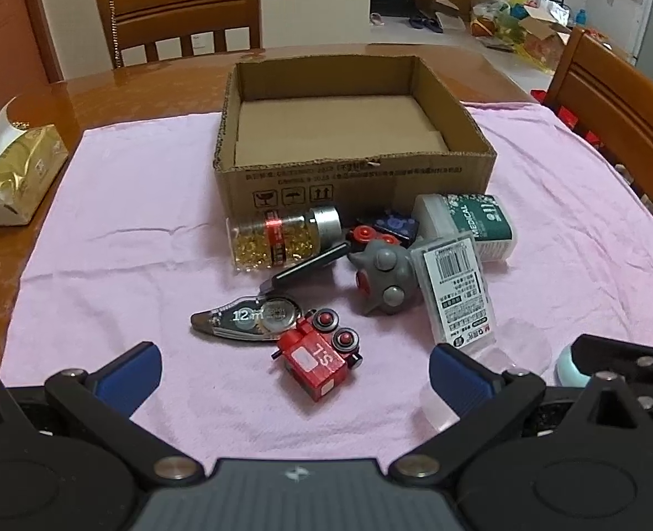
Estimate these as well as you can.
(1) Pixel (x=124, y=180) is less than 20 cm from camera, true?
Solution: no
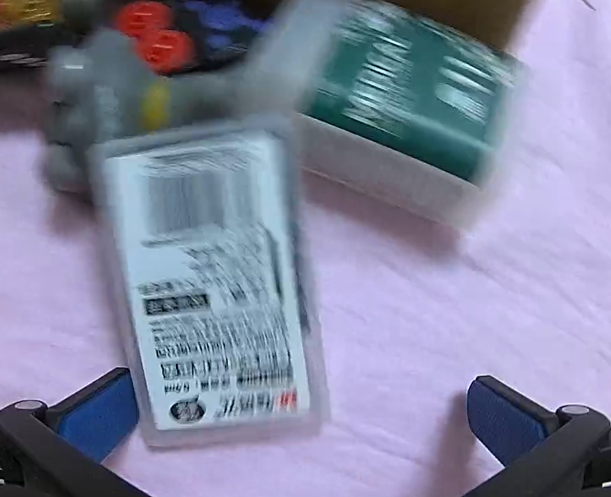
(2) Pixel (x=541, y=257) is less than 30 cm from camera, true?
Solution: yes
